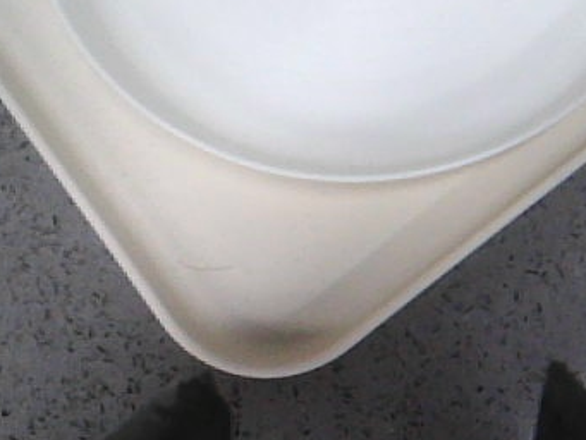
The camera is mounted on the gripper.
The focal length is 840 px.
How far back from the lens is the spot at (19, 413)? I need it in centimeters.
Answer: It's about 23.8 cm away.
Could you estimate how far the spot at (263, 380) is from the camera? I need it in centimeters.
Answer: Roughly 22.7 cm from the viewpoint.
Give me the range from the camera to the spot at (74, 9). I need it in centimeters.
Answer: I'd estimate 25.1 cm.
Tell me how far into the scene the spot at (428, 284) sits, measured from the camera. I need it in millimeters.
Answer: That's 223 mm.
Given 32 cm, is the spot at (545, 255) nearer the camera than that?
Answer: yes
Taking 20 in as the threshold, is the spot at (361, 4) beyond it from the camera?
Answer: no
